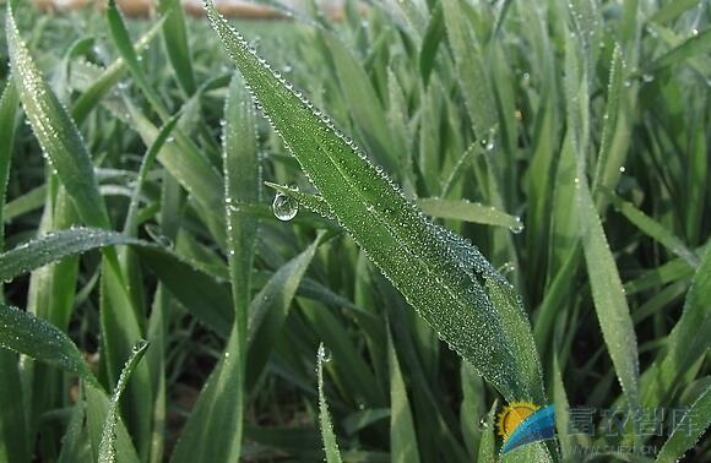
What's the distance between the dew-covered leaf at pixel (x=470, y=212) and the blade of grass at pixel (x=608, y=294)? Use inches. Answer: 1.4 inches
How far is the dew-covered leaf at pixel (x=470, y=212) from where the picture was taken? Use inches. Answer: 11.7 inches
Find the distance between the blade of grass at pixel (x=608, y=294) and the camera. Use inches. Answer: 11.5 inches
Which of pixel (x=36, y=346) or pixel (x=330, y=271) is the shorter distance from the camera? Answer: pixel (x=36, y=346)
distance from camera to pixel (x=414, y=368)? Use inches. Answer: 12.3 inches
